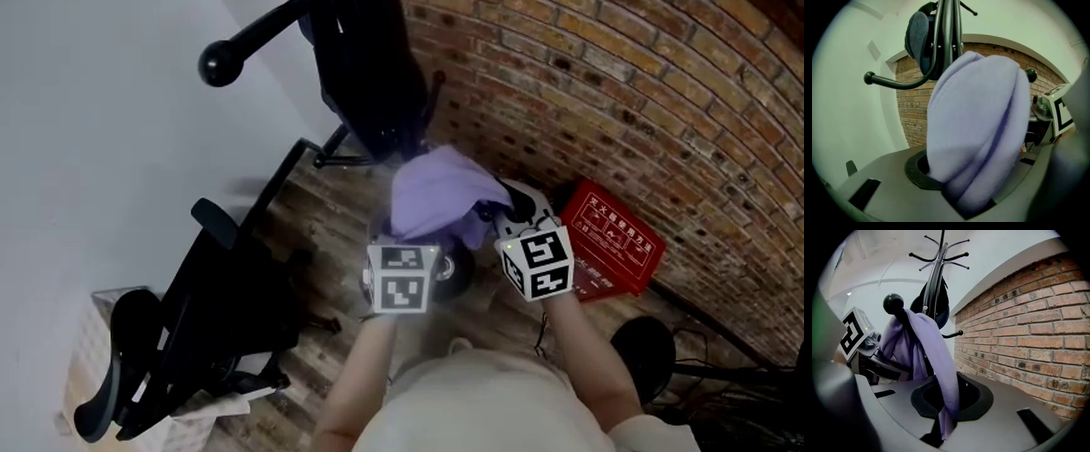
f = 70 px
| camera proximity the point at column 979, row 285 vs the point at column 972, row 349 | The point at column 979, row 285. |
| farther from viewpoint the point at column 937, row 290 vs the point at column 971, row 313 | The point at column 971, row 313. |
| lens-to-point at column 991, row 335 distance | 42.0 cm. |
| depth order the point at column 965, row 357 vs the point at column 980, row 352 - farther | The point at column 965, row 357. |
